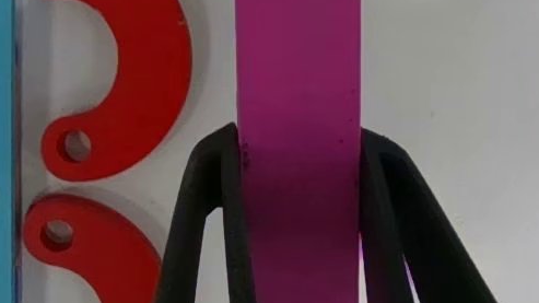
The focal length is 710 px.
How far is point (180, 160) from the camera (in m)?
0.209
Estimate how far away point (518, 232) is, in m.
0.214
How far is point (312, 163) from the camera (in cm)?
12.3
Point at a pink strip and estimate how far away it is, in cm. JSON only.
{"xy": [316, 196], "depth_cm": 12.4}
